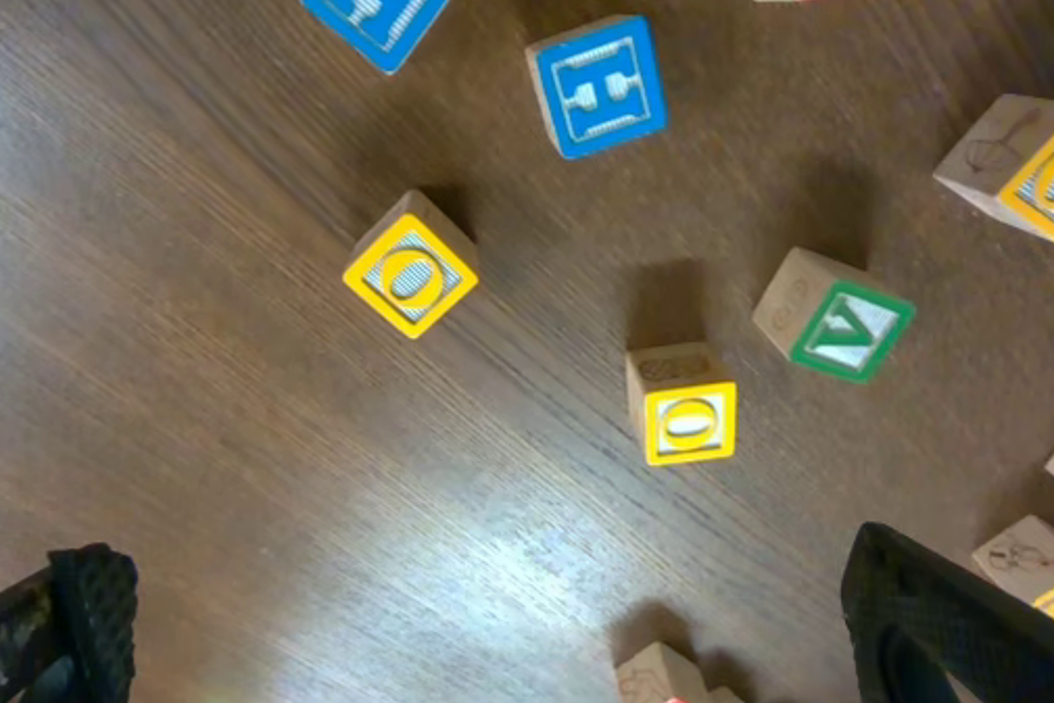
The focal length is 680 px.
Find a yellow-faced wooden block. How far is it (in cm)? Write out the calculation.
Pixel: (679, 380)
Edges: (675, 344), (692, 462)
Apparent span = sqrt((692 - 675)^2 + (462 - 344)^2) = 119 px
True span ≈ 4.2 cm
Depth = focal length * true span / apparent span = 680 * 4.2 / 119 = 24.0 cm
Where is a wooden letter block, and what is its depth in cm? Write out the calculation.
Pixel: (410, 274)
Edges: (373, 227), (451, 305)
Apparent span = sqrt((451 - 373)^2 + (305 - 227)^2) = 110 px
True span ≈ 3.4 cm
Depth = focal length * true span / apparent span = 680 * 3.4 / 110 = 21.0 cm
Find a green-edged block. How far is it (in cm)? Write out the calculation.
Pixel: (850, 336)
Edges: (828, 372), (877, 292)
Apparent span = sqrt((877 - 828)^2 + (372 - 292)^2) = 94 px
True span ≈ 2.9 cm
Depth = focal length * true span / apparent span = 680 * 2.9 / 94 = 21.0 cm
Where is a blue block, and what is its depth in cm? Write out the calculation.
Pixel: (595, 67)
Edges: (584, 29), (618, 143)
Apparent span = sqrt((618 - 584)^2 + (143 - 29)^2) = 119 px
True span ≈ 3.1 cm
Depth = focal length * true span / apparent span = 680 * 3.1 / 119 = 17.7 cm
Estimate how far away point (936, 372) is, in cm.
25.5
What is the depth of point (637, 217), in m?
0.23
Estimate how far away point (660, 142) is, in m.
0.22
